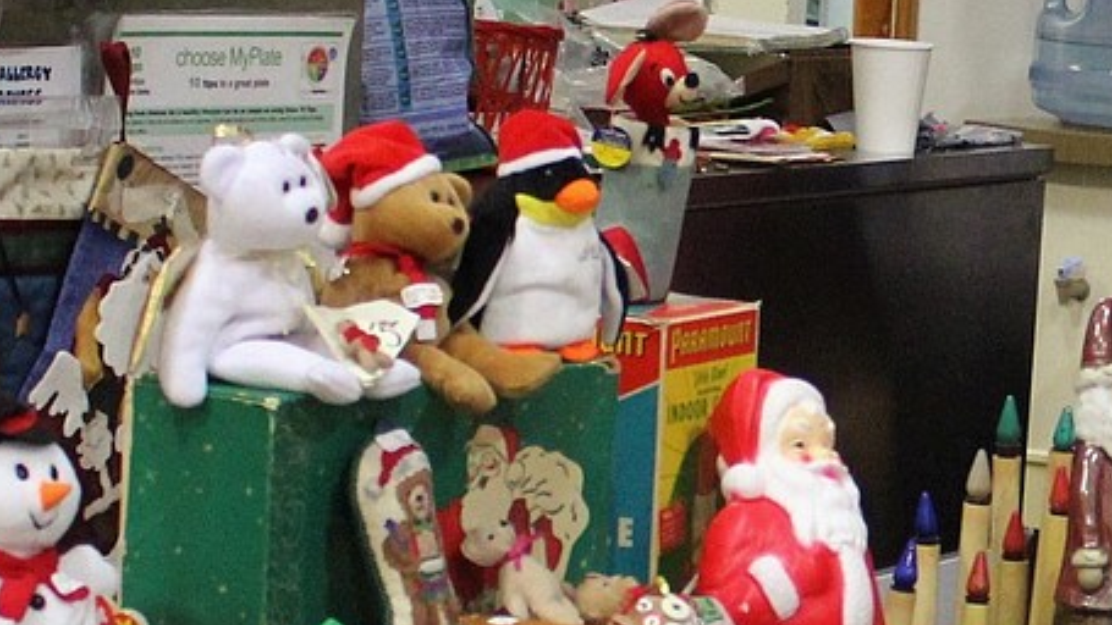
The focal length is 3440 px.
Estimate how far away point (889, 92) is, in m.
4.395
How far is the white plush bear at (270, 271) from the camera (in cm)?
208.4
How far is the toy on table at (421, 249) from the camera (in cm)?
219.7
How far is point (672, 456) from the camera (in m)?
2.492
